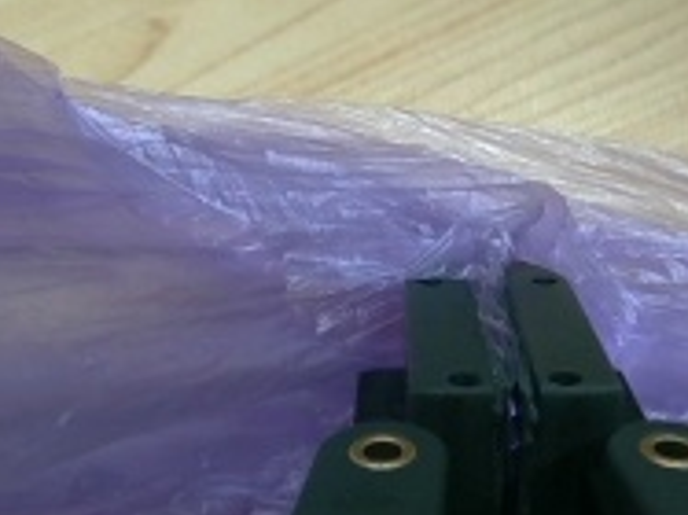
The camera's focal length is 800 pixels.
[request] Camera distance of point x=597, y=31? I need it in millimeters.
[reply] 161 mm.
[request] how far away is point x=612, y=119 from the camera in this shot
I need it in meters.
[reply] 0.15 m.
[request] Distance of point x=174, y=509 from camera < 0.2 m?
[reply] Yes.
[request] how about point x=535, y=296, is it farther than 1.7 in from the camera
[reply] Yes.
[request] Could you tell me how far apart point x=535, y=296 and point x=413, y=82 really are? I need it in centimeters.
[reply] 7 cm.
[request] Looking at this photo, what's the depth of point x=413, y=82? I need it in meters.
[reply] 0.15 m.
